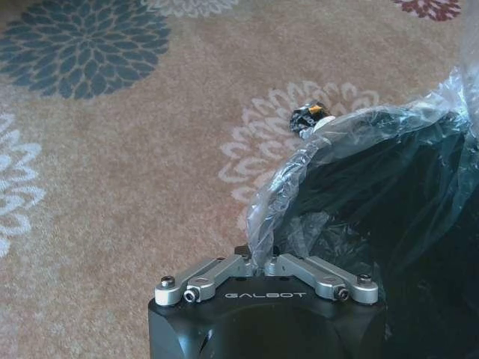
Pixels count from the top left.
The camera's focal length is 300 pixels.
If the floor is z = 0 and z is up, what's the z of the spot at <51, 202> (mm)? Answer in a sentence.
The spot at <51, 202> is 0 mm above the floor.

